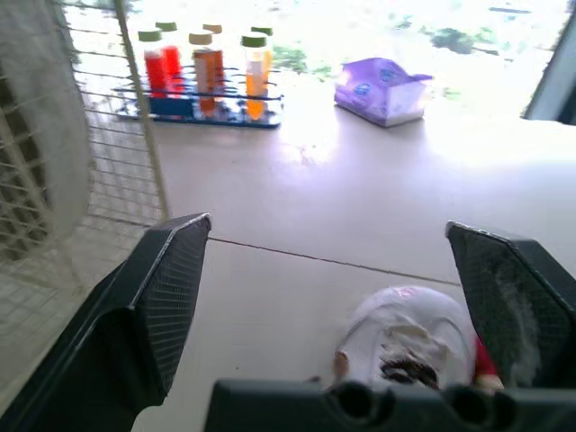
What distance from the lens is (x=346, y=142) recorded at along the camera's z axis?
0.479 m

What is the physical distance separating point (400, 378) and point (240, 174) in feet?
0.896

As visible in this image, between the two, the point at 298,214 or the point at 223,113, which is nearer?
the point at 298,214

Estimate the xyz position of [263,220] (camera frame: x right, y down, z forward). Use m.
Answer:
(-0.023, 0.001, 0.328)

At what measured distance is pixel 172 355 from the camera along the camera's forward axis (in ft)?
0.239

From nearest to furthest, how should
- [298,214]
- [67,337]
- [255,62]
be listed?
[67,337], [298,214], [255,62]

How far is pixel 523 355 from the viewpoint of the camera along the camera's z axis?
0.218ft

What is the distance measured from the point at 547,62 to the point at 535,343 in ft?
2.792

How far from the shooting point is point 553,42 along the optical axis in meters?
0.683

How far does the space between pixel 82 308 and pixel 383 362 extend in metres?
0.189

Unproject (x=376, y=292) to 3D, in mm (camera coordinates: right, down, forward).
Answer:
(64, 54, 256)

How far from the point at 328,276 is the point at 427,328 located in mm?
79

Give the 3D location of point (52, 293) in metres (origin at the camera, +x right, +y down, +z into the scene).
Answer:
(-0.162, 0.052, 0.239)

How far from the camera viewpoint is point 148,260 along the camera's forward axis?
6.9 centimetres

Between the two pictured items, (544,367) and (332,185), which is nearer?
(544,367)

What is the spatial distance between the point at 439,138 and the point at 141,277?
1.693 ft

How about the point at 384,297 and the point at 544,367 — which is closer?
the point at 544,367

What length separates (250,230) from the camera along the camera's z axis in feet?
1.034

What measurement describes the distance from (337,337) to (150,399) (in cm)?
17.4

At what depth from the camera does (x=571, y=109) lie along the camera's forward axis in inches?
28.34

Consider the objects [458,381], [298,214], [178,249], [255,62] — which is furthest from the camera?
[255,62]

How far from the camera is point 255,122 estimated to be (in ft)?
1.684

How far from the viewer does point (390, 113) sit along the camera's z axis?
1.726ft
